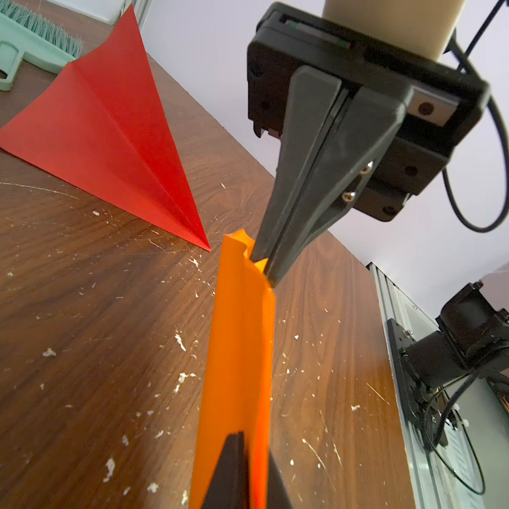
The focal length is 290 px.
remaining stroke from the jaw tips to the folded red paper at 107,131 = 27.2 centimetres
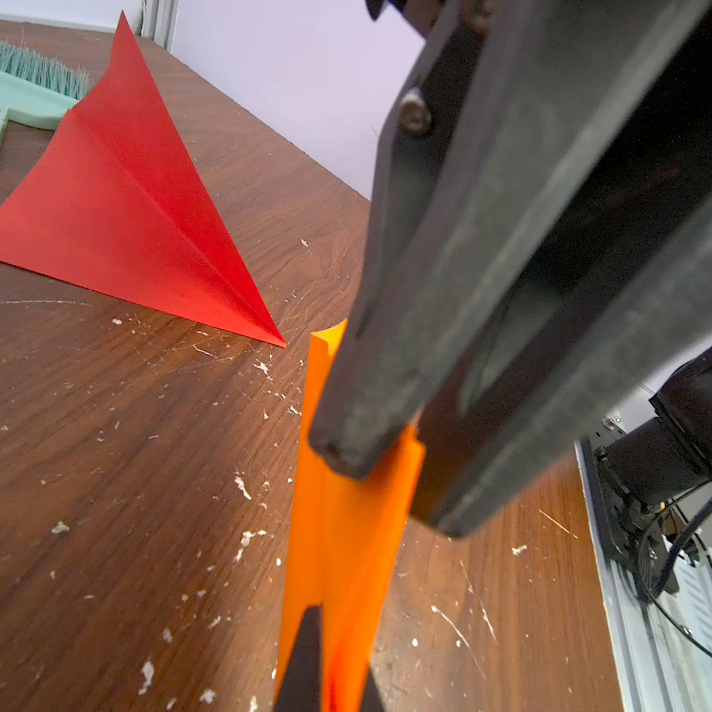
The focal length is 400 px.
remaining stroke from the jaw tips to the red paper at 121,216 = 25.0 centimetres
